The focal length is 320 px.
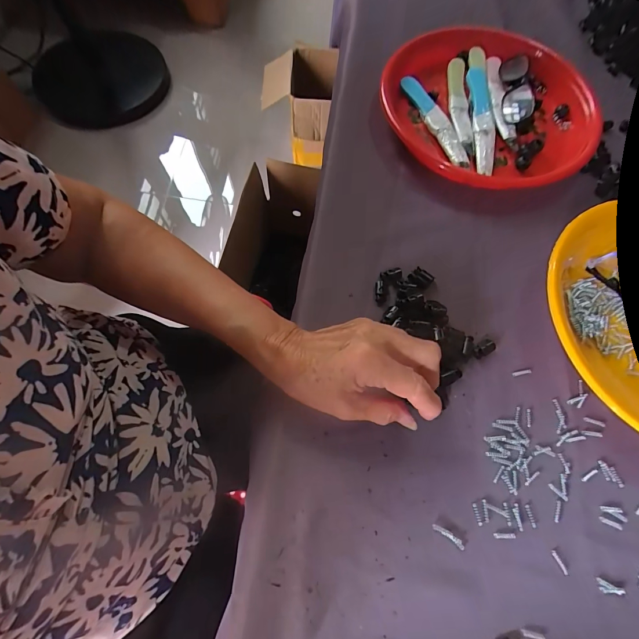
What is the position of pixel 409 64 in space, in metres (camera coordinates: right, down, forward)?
(0.119, -0.336, 0.427)

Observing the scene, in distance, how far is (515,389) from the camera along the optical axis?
0.292m

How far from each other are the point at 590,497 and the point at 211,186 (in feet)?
8.309

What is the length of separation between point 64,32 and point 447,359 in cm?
138.0

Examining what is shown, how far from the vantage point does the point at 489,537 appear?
0.251 m

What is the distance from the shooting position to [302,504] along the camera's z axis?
0.836ft

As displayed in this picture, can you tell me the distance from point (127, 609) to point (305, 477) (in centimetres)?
18.0

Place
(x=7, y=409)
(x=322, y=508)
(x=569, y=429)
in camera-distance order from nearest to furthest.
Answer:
(x=7, y=409) → (x=322, y=508) → (x=569, y=429)

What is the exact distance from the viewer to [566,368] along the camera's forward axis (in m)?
0.297

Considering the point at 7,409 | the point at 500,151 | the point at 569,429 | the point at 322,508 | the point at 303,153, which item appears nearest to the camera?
the point at 7,409

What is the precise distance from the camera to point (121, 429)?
0.263 metres

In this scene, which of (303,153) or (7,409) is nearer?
(7,409)

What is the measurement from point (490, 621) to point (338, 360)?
218mm

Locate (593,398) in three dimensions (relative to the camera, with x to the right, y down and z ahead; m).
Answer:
(0.246, 0.071, 0.291)

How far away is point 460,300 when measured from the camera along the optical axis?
32.3 centimetres

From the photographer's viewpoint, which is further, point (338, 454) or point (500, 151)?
point (500, 151)

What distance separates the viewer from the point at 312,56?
3.101 feet

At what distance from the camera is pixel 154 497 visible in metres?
0.266

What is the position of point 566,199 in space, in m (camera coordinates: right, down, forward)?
(0.280, -0.136, 0.368)

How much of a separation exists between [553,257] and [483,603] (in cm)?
29.1

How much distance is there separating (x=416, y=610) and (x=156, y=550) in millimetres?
205

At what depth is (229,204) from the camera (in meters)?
2.319

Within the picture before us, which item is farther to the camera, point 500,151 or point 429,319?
point 500,151
